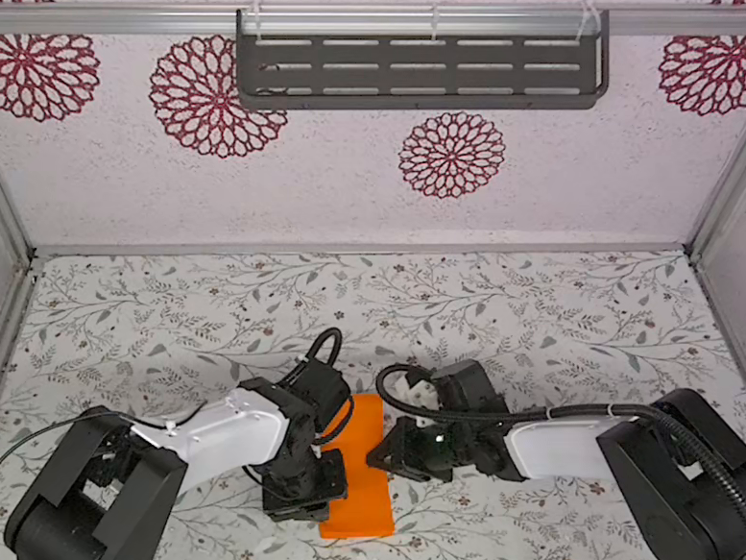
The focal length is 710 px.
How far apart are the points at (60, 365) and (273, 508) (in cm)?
44.2
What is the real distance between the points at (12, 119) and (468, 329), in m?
0.770
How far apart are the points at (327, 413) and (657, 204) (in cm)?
76.9
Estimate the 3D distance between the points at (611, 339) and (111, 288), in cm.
81.3
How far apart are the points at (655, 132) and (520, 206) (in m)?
0.236
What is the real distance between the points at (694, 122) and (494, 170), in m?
0.305
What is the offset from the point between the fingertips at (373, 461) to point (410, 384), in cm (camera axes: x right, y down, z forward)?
4.8, -10.8, -2.9
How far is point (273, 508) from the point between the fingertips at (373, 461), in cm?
18.5
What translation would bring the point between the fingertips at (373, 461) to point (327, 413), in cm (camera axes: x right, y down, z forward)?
-6.1, -8.9, -17.1
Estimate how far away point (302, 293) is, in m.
1.178
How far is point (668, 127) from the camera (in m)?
1.109
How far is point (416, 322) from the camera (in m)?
1.145
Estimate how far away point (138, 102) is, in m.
1.063
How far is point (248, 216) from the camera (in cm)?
123.9
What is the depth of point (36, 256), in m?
1.267
